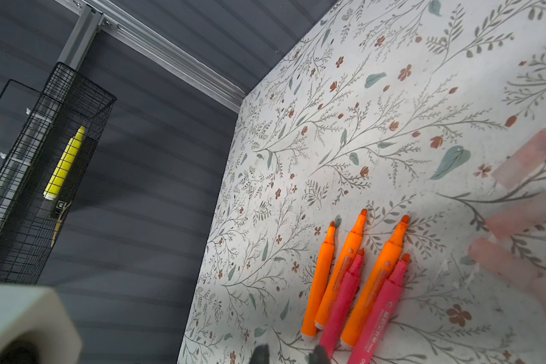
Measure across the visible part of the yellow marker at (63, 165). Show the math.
True size ≈ 12.5 cm
Edge pixels: (47, 200), (83, 126)
Apparent size = sqrt((83 - 47)^2 + (200 - 126)^2) = 82 px
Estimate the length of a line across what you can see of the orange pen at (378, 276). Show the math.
True size ≈ 11.9 cm
Edge pixels: (345, 344), (408, 216)
Apparent size = sqrt((408 - 345)^2 + (344 - 216)^2) = 143 px
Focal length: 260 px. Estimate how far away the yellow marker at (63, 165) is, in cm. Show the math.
Distance = focal length * true size / apparent size = 260 * 12.5 / 82 = 39.6 cm
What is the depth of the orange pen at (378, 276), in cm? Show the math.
Distance = focal length * true size / apparent size = 260 * 11.9 / 143 = 21.6 cm
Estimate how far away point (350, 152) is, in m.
0.317
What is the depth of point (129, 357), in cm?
54.6
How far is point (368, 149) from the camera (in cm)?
29.5
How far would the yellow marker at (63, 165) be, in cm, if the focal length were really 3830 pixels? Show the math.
Distance = focal length * true size / apparent size = 3830 * 12.5 / 82 = 583.8 cm
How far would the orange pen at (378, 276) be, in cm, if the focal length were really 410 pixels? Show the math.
Distance = focal length * true size / apparent size = 410 * 11.9 / 143 = 34.1 cm
